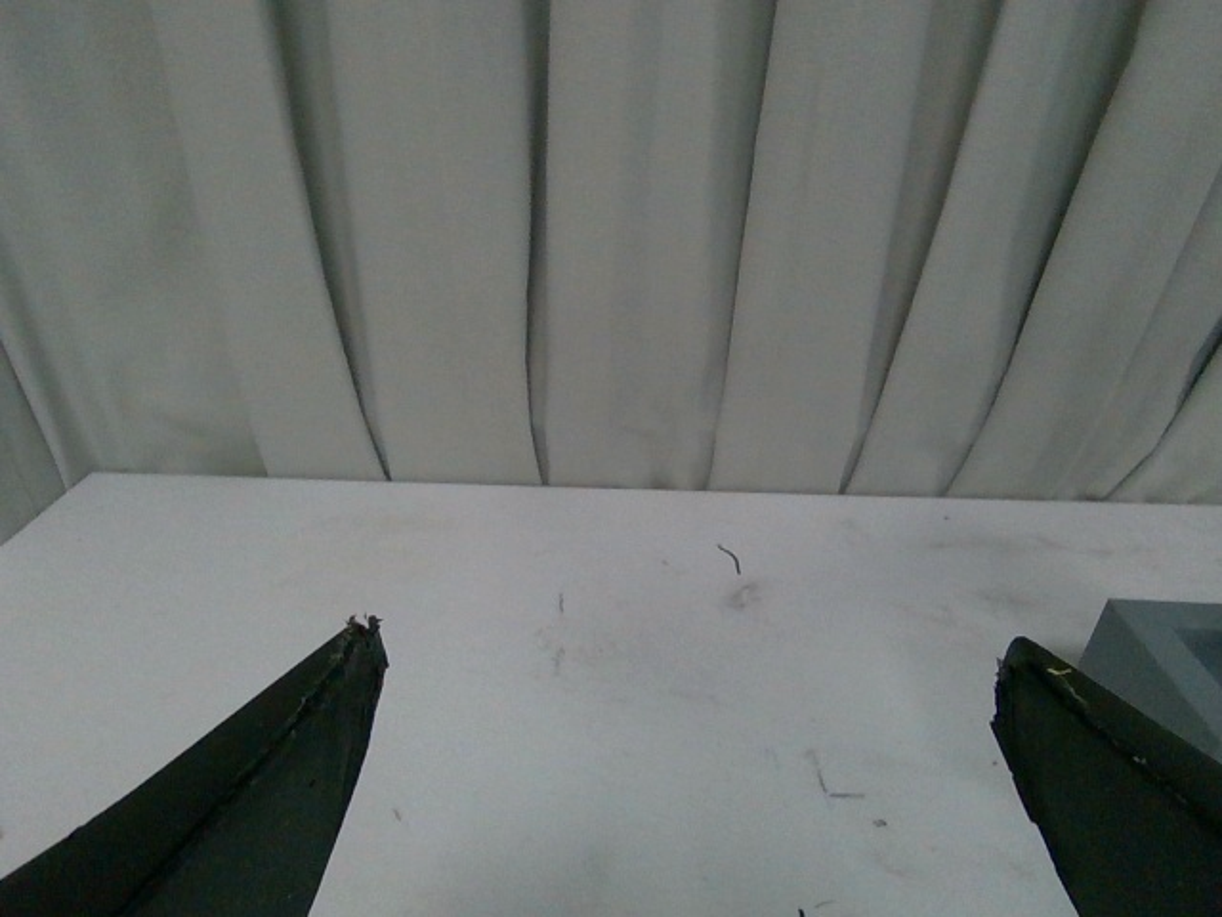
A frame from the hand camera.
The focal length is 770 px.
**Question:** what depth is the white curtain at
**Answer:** The depth of the white curtain is 49.5 centimetres.

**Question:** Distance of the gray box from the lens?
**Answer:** In camera coordinates, the gray box has a depth of 36.4 centimetres.

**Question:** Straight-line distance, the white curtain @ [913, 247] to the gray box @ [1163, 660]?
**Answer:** The gray box @ [1163, 660] lies at a distance from the white curtain @ [913, 247] of about 27.9 centimetres.

